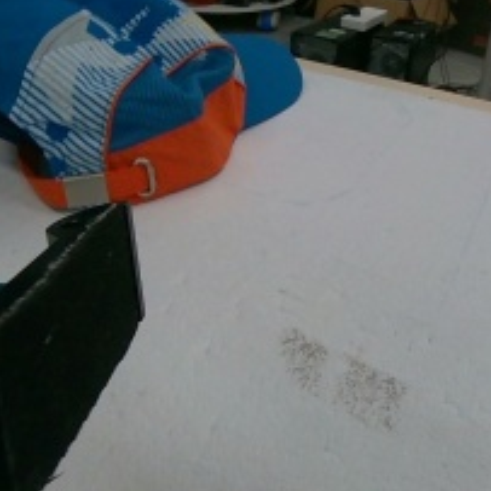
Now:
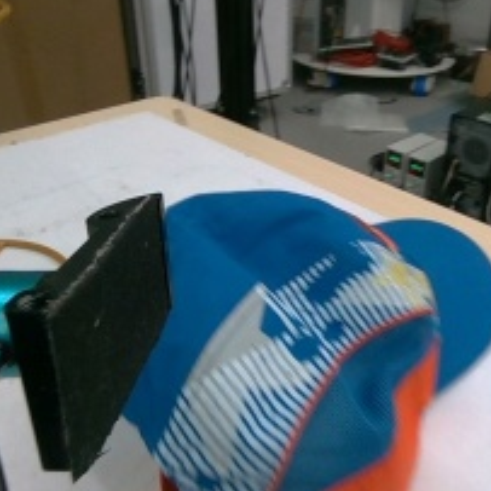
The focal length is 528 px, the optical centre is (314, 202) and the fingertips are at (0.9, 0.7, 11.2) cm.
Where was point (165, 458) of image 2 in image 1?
[19, 115]
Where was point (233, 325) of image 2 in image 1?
[65, 27]
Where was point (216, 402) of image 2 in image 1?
[55, 69]
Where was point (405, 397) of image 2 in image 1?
[213, 101]
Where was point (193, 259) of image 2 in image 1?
out of view
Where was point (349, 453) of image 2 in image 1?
[167, 105]
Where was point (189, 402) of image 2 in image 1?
[33, 73]
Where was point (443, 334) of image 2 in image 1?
[249, 88]
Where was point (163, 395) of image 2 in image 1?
[11, 73]
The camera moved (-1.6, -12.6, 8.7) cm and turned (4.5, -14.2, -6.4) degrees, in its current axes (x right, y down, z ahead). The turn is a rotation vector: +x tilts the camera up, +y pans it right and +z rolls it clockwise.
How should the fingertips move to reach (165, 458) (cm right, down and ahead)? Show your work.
Same point in image 1: (19, 115)
Lens distortion: small
Without the rotation = (19, 115) rotated by (-4.5, 14.2, 6.4) degrees = (182, 141)
Disparity in y = 141 - 458 = -317 px
Pixels from centre = 141 - 202 = -61 px
Depth = (focal length * move down - pixels from centre * move ahead) / disparity = (528 * (-12.6) - (-61) * 8.7) / (-317) = (-6652.8 - (-530.7)) / (-317) = -6122.1 / (-317) = 19.3 cm
Right of the camera: about -5.5 cm
Down from the camera: about 9.5 cm
From the fingertips = (right, down, depth) - fingertips = (-5.5, 9.5, 19.3) - (0.9, 0.7, 11.2) = (-6.4, 8.8, 8.1) cm
Between the fingers? no
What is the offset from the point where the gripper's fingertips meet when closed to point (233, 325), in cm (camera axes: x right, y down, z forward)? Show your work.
Same point in image 1: (65, 27)
Lens distortion: small
Without the rotation = (65, 27) rotated by (-4.5, 14.2, 6.4) degrees = (231, 66)
Disparity in y = 66 - 325 = -259 px
Pixels from centre = 66 - 202 = -136 px
Depth = (focal length * move down - pixels from centre * move ahead) / disparity = (528 * (-12.6) - (-136) * 8.7) / (-259) = (-6652.8 - (-1183.2)) / (-259) = -5469.6 / (-259) = 21.1 cm
Right of the camera = (x - centre x) * depth / focal length = (233 - 314) * 21.1 / 528 = -3.2 cm
Down from the camera = (y - centre y) * depth / focal length = (325 - 202) * 21.1 / 528 = 4.9 cm
From the fingertips = (right, down, depth) - fingertips = (-3.2, 4.9, 21.1) - (0.9, 0.7, 11.2) = (-4.1, 4.2, 9.9) cm
Between the fingers? no
